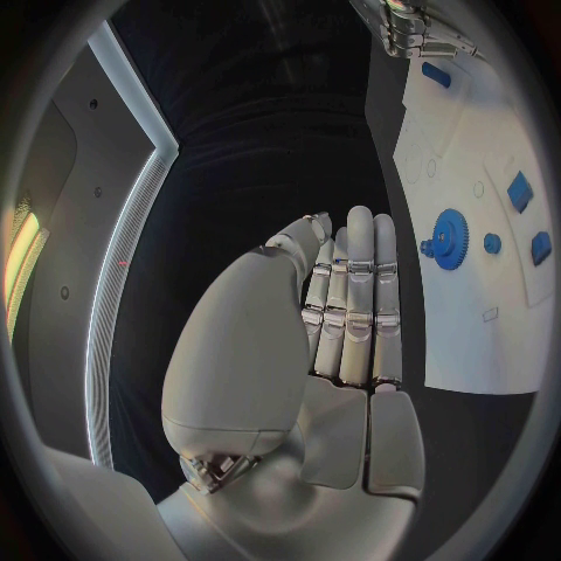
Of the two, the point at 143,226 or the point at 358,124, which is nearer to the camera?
the point at 358,124

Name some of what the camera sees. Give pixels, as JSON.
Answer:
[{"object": "gear", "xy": [449, 239]}]

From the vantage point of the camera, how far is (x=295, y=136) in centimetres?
89.1

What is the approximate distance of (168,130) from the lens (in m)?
1.39

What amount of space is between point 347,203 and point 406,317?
58.6 centimetres

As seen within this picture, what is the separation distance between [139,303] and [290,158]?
4.843ft

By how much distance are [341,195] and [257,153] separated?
0.63 metres

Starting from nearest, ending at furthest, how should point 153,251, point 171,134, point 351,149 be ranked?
1. point 351,149
2. point 153,251
3. point 171,134

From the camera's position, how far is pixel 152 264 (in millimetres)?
1059

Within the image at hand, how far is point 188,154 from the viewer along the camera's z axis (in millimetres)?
1267

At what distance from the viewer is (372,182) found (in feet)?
2.22

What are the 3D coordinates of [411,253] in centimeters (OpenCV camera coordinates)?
(23.9, -4.1, 23.5)

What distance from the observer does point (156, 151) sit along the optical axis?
1318 millimetres

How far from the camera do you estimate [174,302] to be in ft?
2.88

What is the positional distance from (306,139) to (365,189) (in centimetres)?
47.3

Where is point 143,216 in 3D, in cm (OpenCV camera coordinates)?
(-147.8, -54.4, 124.6)

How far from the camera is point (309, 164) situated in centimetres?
81.8

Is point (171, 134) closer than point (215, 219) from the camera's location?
No
